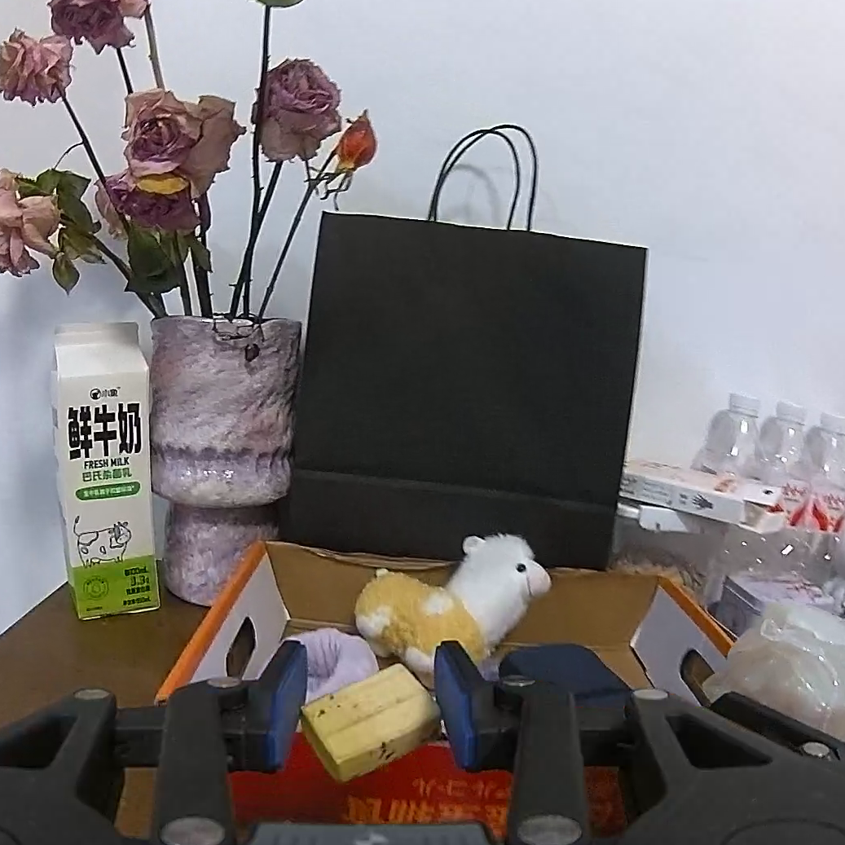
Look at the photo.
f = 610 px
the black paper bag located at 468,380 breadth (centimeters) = 25.0
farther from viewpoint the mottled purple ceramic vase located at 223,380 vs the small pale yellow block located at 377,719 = mottled purple ceramic vase
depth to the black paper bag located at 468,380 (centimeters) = 44.2
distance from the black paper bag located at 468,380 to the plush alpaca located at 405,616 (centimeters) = 17.8
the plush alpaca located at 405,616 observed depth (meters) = 0.406
